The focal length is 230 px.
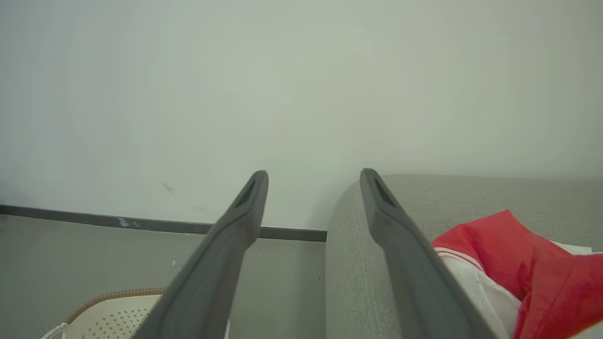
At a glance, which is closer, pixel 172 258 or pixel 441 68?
pixel 441 68

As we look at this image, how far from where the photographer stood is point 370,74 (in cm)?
43.7

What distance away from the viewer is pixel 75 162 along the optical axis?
625 mm

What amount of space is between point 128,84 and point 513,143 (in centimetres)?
82.5

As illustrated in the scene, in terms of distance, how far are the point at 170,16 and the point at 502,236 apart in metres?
0.568

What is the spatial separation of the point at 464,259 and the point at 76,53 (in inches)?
28.76

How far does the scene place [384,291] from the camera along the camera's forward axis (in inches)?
9.85

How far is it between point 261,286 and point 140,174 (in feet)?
1.442

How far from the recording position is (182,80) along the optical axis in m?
0.478

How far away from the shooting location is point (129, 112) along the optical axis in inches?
20.81

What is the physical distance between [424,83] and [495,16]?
14.1cm

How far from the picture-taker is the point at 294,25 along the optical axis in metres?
0.405

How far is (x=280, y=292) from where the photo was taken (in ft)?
1.918

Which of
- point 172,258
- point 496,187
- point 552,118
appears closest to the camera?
point 496,187

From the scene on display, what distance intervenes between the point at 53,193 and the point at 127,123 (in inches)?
17.36

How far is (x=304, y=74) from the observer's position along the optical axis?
449 mm

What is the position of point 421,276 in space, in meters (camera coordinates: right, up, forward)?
(0.031, -0.028, 0.061)

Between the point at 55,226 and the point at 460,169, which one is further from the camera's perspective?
the point at 55,226

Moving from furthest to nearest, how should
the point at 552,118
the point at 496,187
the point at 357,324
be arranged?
the point at 552,118 > the point at 496,187 > the point at 357,324

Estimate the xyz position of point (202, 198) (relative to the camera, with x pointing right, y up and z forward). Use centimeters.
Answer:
(-27.9, -8.2, 65.5)

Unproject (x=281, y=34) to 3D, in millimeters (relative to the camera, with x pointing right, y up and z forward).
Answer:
(-38, 240, 415)

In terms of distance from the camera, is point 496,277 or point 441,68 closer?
point 496,277

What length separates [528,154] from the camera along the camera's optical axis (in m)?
0.488
